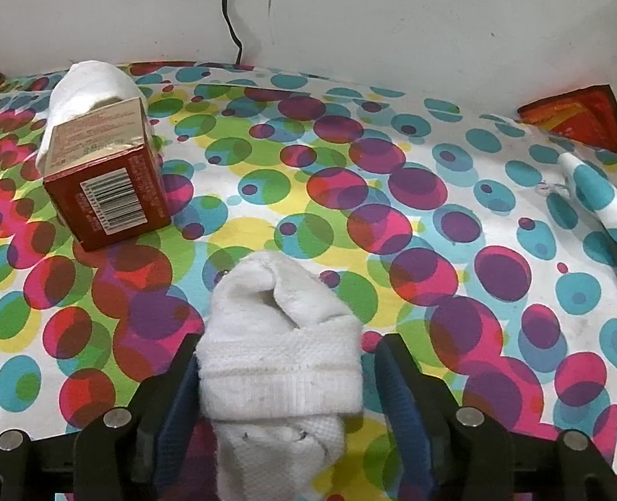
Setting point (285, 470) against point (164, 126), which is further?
point (164, 126)

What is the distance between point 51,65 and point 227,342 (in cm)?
34.2

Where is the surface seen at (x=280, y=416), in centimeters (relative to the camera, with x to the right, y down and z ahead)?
(-0.6, 4.0, 8.5)

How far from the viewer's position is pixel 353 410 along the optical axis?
0.09 metres

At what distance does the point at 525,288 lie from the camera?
5.61 inches

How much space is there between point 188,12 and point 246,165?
141mm

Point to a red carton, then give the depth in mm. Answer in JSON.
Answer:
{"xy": [108, 187], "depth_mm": 129}

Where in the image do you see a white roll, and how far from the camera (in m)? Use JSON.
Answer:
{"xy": [86, 91], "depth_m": 0.152}

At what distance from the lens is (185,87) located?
0.756 feet

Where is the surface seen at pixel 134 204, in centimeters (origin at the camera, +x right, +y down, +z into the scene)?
(-6.9, -1.8, 14.0)

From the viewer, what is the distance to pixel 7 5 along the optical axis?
0.696 feet

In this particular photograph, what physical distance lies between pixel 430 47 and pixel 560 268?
156 mm

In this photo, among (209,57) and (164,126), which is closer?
(164,126)

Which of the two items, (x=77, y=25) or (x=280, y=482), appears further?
(x=77, y=25)

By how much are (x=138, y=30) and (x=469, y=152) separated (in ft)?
0.82

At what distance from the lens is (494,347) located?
0.415ft

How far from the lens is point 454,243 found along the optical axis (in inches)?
6.15

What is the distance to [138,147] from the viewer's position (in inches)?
4.91

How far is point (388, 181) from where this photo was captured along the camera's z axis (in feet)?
0.59
